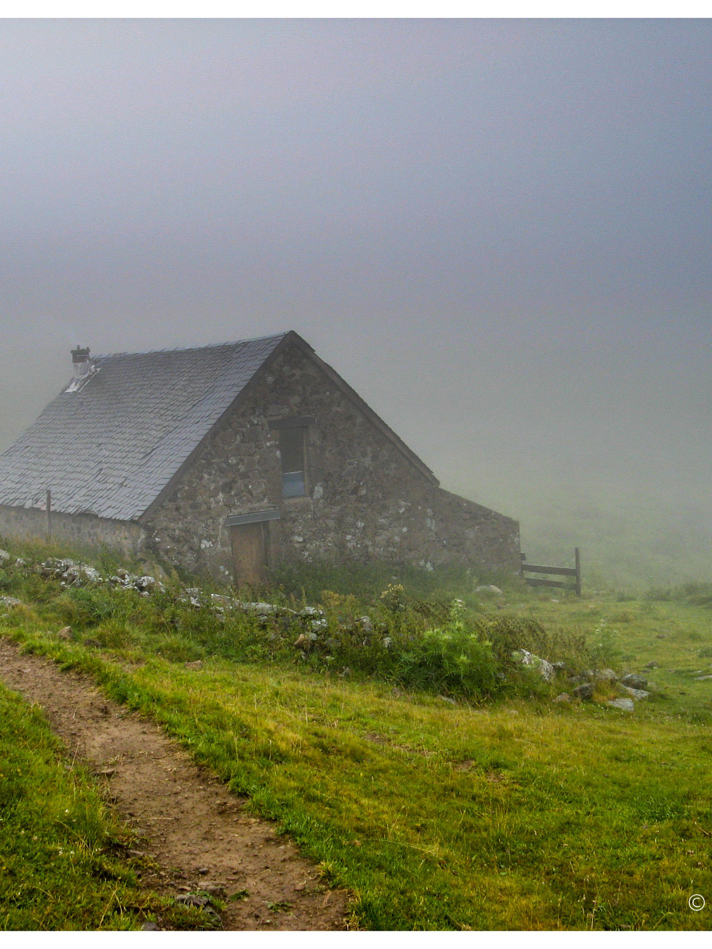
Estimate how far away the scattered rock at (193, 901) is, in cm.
552.0
